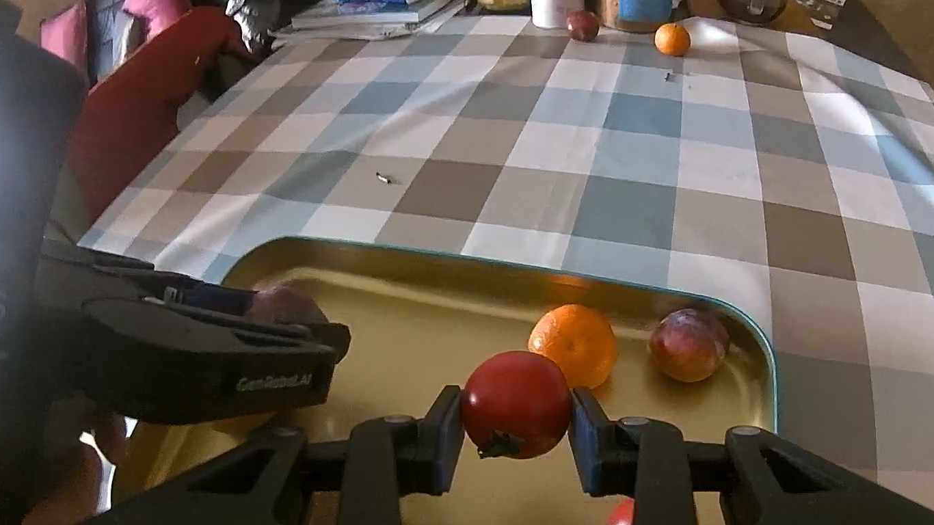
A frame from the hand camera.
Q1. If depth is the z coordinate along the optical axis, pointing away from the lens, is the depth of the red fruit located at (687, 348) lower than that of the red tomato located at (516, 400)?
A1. no

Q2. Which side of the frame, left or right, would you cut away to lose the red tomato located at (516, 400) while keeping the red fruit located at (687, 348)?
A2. left

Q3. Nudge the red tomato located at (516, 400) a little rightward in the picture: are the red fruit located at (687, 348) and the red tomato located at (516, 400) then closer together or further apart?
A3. closer together

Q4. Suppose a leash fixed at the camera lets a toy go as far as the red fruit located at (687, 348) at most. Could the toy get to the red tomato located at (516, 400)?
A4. yes

